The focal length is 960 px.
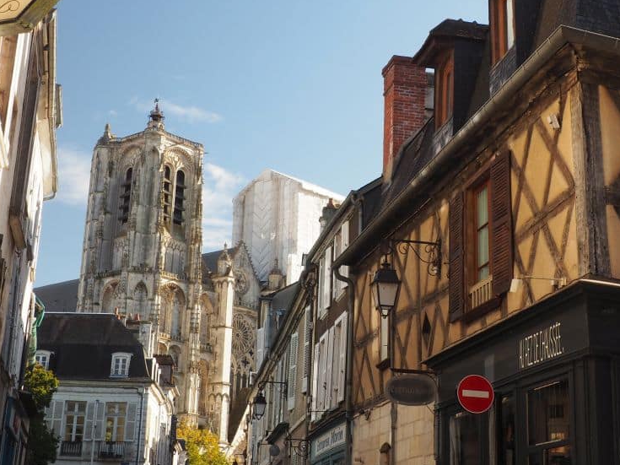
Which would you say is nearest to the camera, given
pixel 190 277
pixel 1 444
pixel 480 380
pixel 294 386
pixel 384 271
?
pixel 480 380

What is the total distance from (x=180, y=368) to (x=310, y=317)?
54.7 meters

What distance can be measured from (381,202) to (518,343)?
20.5 ft

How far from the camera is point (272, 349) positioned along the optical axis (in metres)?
28.3

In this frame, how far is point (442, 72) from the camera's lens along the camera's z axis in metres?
11.3

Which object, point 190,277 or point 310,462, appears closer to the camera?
point 310,462

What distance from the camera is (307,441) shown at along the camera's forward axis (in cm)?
1796

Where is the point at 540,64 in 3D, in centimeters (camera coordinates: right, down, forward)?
(187, -136, 769)

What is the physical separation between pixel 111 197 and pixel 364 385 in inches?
2599

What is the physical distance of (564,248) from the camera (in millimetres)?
7430

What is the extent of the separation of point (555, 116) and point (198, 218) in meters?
69.9

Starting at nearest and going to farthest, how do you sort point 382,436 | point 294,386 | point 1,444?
point 382,436
point 1,444
point 294,386

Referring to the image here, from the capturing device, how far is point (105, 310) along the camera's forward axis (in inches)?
2874

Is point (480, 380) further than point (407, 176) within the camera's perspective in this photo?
No

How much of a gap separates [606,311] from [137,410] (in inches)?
1203

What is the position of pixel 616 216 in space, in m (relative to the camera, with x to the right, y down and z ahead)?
(2.32, -0.12, 7.23)

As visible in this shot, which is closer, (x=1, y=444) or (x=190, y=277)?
(x=1, y=444)

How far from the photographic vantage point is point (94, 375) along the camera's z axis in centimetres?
3566

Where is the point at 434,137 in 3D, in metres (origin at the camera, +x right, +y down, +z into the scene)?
(1.50, -1.16, 11.56)

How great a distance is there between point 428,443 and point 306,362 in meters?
9.53

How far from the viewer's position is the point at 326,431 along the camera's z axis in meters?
16.0

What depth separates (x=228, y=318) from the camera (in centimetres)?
7709

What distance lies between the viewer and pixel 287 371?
23984 mm
